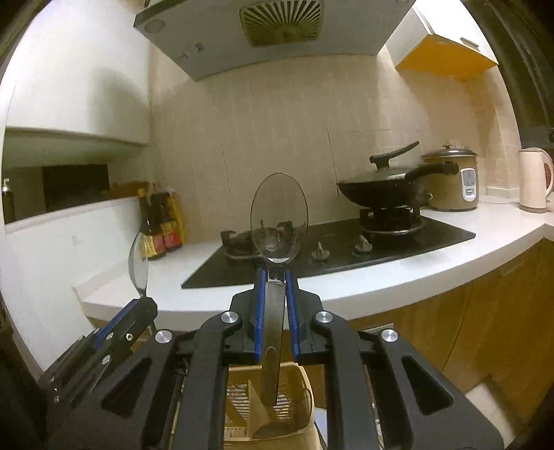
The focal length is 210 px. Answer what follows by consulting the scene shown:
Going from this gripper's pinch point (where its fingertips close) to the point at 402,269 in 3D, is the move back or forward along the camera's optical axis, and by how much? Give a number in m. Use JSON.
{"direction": "forward", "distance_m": 0.213}

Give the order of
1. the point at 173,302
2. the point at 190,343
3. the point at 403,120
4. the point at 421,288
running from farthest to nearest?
the point at 403,120, the point at 173,302, the point at 421,288, the point at 190,343

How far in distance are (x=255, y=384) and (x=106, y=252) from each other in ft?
2.216

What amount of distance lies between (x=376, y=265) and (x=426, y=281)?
0.359ft

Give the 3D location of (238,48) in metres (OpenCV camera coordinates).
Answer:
(-0.153, -0.732, 0.645)

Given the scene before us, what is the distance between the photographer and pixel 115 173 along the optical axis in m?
0.893

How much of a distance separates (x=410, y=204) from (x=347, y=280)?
1.156ft

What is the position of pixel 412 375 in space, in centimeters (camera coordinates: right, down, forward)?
(4.8, 5.3, 4.9)

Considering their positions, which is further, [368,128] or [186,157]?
[186,157]

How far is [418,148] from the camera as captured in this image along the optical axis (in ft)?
2.589

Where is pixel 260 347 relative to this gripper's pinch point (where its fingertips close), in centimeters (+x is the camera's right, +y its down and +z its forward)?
(-0.7, 0.8, -6.0)

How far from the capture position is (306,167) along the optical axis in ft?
2.809

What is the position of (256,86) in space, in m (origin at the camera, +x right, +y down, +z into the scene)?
(-0.086, -0.615, 0.794)

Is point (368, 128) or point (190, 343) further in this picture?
point (368, 128)

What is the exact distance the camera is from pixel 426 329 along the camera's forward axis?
34.0 centimetres

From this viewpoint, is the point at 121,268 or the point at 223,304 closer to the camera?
the point at 223,304

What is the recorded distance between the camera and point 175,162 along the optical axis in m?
0.885

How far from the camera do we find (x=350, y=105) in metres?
0.785

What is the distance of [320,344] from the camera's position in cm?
7.0

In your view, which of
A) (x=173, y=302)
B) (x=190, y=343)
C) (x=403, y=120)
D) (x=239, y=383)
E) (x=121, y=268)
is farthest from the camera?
(x=403, y=120)

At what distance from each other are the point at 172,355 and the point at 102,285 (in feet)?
2.218

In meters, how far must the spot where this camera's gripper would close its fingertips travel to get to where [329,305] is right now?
0.224

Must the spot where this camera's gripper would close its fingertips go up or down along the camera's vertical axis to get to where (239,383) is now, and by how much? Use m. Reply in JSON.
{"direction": "down", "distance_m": 0.109}

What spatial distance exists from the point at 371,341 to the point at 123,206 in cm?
86.6

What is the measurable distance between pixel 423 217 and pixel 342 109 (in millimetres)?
555

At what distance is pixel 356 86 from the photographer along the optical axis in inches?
29.97

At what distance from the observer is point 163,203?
795 millimetres
